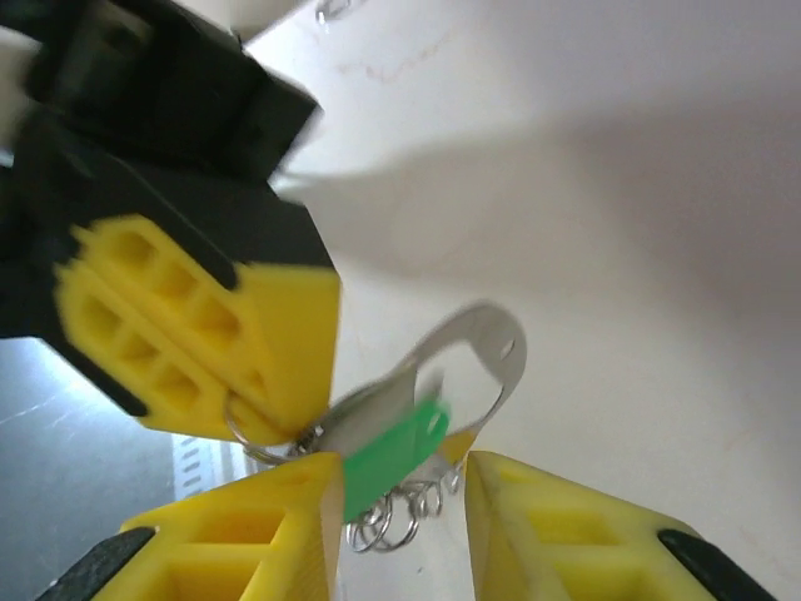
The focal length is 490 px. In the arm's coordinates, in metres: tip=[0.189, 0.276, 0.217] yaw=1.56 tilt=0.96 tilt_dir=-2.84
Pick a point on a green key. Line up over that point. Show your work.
Green key: pixel (379, 466)
Spot straight below the gripper: (556, 506)
Gap right in the picture ~ -0.016 m
Gap up in the picture ~ 0.004 m
Picture right, in the arm's axes = (cos(yaw), sin(yaw)) = (cos(1.56), sin(1.56)) = (0.011, 1.000)
Picture up, in the arm's axes = (-sin(yaw), cos(yaw)) = (-1.000, 0.011)
Move = gap right * picture right + gap up * picture up = -0.016 * (0.011, 1.000) + 0.004 * (-1.000, 0.011) = (-0.004, -0.016) m
Target = tip + move = (0.189, 0.276) + (-0.004, -0.016) = (0.185, 0.260) m
Length of the move = sqrt((-0.004)**2 + (-0.016)**2) = 0.016 m
Lined up to begin with (within 0.02 m)? 0.016 < 0.02, so yes
